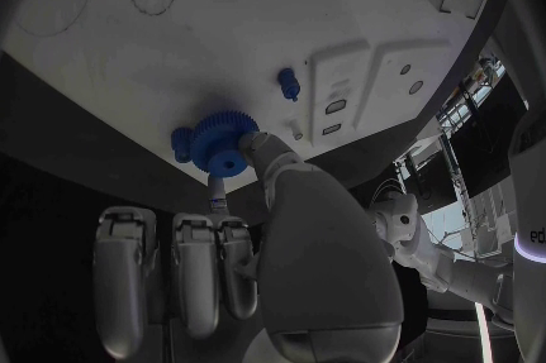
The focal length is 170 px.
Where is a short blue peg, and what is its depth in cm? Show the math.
Position in the image: (289, 82)
Edge pixels: (282, 69), (296, 100)
Apparent span = sqrt((296 - 282)**2 + (100 - 69)**2) = 34 px
Actual span ~ 2.3 cm
Distance = focal length * actual span / apparent span = 170 * 2.3 / 34 = 11.5 cm
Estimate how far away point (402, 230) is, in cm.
24.9
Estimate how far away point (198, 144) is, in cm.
12.9
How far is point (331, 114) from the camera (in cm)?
16.5
